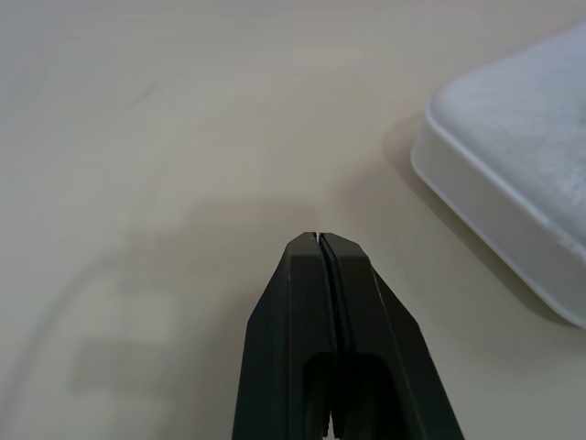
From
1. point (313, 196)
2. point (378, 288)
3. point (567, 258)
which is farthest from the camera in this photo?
point (313, 196)

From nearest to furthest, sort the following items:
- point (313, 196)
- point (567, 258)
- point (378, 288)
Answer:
point (378, 288), point (567, 258), point (313, 196)

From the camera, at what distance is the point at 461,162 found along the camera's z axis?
114mm

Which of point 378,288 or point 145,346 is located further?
point 145,346

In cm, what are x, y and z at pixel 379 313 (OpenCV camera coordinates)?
(1.5, 1.6, 6.3)

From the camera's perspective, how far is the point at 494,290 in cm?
11.6

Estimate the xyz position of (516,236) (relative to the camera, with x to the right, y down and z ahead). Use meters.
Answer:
(0.068, 0.005, 0.109)

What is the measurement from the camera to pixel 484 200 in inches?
4.45

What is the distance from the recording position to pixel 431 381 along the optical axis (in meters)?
0.057

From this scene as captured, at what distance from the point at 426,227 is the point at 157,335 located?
3.81 inches

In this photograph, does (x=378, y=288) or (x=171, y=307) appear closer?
(x=378, y=288)

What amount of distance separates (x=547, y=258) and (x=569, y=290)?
1.0 cm

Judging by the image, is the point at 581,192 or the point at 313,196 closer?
the point at 581,192

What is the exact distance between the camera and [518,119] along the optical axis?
111 millimetres

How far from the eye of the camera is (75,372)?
0.351 ft

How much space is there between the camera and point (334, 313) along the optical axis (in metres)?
0.065

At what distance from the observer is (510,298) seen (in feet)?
0.376

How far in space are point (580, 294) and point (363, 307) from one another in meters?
0.077

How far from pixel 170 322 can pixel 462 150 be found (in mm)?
105

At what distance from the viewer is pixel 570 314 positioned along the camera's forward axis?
0.345 feet

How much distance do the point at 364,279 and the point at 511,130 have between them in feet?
0.251

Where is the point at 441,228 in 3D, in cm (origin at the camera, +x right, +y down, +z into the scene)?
(5.3, 0.2, 12.9)
